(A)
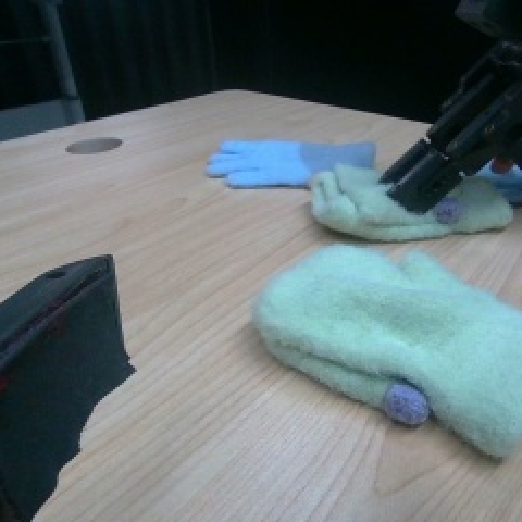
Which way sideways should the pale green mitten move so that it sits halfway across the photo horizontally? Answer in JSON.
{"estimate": "left"}

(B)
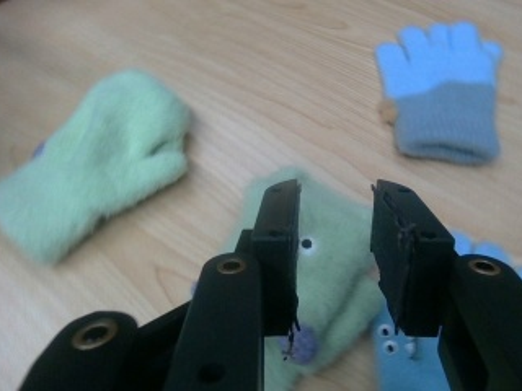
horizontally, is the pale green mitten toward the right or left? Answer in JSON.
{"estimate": "left"}

